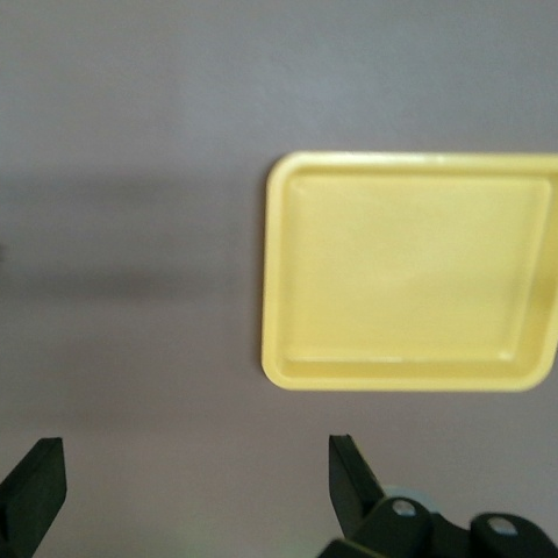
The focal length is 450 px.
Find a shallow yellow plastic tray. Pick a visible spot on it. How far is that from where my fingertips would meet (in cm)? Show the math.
Where the fingertips would meet: pixel (197, 444), depth ≈ 16.4 cm
Shallow yellow plastic tray: pixel (422, 267), depth ≈ 50.4 cm
Ahead = object depth − fingertip depth = 50.4 − 16.4 = 34.0 cm
Right of the fingertips ≈ 23.1 cm
Down from the fingertips ≈ -7.4 cm
Straight-line distance = √(ahead² + right² + down²) = √(34.0² + 23.1² + (-7.4)²) = 41.8 cm
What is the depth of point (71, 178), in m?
0.475
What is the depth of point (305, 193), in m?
0.481
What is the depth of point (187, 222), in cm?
48.9
